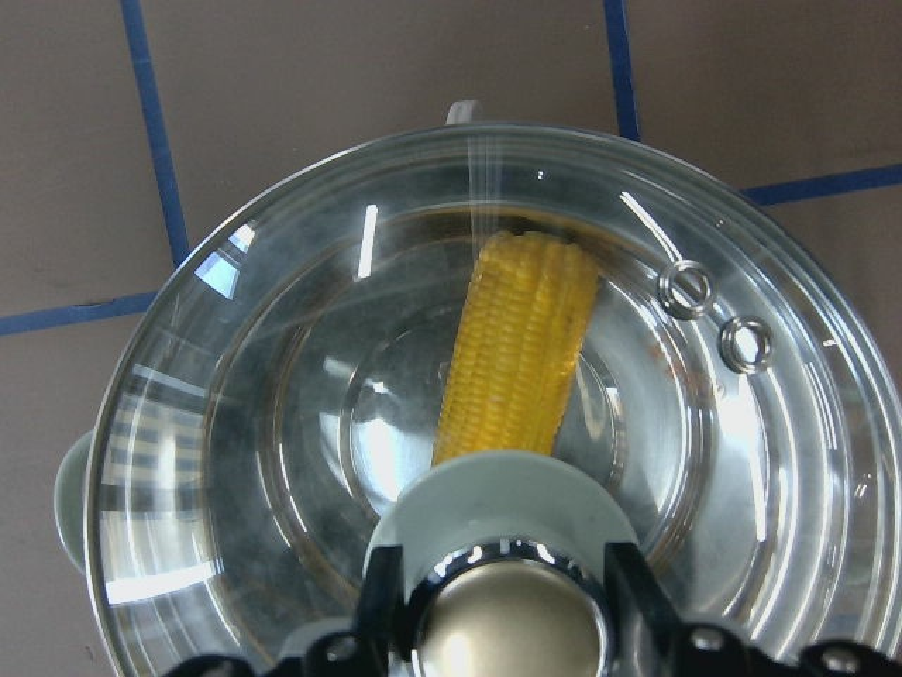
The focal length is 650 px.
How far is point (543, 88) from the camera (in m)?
0.327
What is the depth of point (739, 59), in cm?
32.1
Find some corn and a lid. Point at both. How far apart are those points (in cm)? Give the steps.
Corn: at (533, 282), depth: about 24.7 cm
Lid: at (271, 409), depth: about 26.2 cm
Difference in the image plane: about 11.5 cm
Depth difference = 26.2 - 24.7 = 1.5 cm
Total distance = sqrt(difference in the image plane^2 + depth difference^2) = sqrt(11.5^2 + 1.5^2) = 11.6 cm
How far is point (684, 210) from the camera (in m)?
0.206
